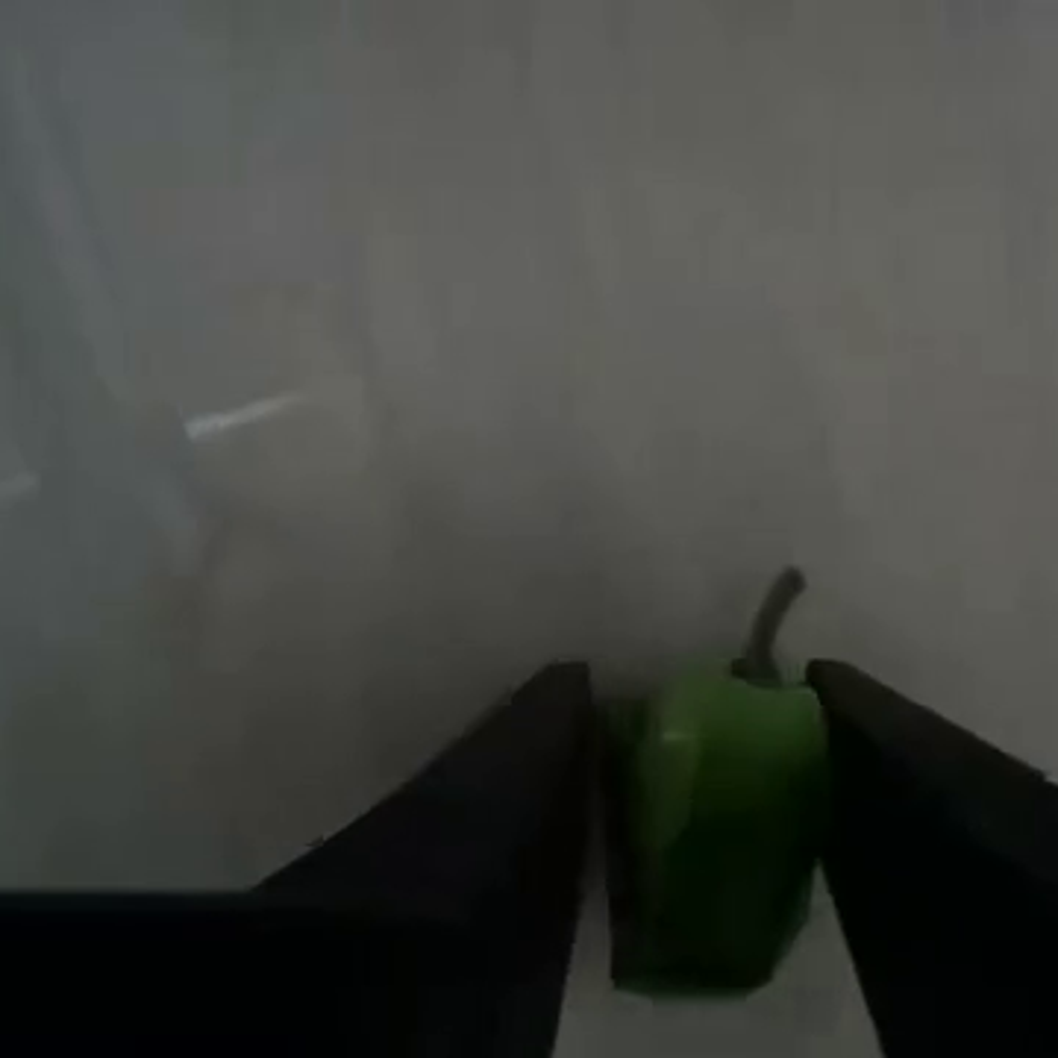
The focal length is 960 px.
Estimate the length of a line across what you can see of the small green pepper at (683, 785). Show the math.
True size ~ 2.5 cm
Endpoints: (602, 790), (831, 778)
Apparent size = sqrt((831 - 602)**2 + (790 - 778)**2) = 229 px
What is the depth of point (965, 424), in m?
0.104
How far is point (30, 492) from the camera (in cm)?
9.1
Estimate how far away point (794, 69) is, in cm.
10.2
